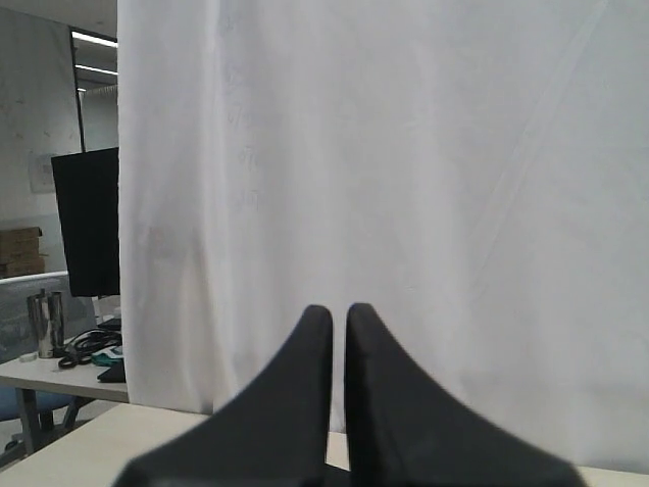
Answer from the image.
Between the spot at (155,363) and the spot at (93,35), which is further from where the shot was taken? Answer: The spot at (93,35).
Which is closer to the camera if you compare the spot at (102,396) and the spot at (279,83)? Answer: The spot at (279,83).
Can you tell how far the spot at (143,145) is from the camera? I need it in centimetres. A rough figure will do. Answer: 91 cm.
Work out how far the spot at (292,153) is from the camera's viewpoint. I need it in centimetres. A rough figure will do. Answer: 82 cm.
what is distance between the spot at (143,145) and the spot at (102,396)
I need it in centimetres. A rough figure will do. Answer: 59 cm.
